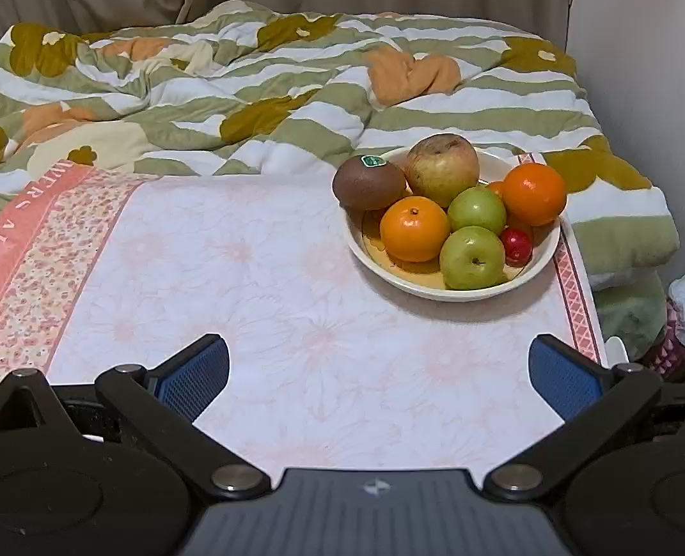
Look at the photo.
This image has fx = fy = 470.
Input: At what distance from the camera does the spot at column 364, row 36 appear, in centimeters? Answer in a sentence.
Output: The spot at column 364, row 36 sits about 110.7 centimeters away.
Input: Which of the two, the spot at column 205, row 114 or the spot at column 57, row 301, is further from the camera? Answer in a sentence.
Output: That's the spot at column 205, row 114.
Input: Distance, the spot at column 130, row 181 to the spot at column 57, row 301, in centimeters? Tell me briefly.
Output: Around 19.4 centimeters.
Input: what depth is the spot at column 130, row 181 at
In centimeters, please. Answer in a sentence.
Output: The camera is 54.5 centimeters from the spot at column 130, row 181.
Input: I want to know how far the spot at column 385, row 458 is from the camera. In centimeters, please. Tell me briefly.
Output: 31.3 centimeters, roughly.
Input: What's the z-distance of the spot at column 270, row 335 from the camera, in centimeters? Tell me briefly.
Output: 38.3 centimeters, roughly.
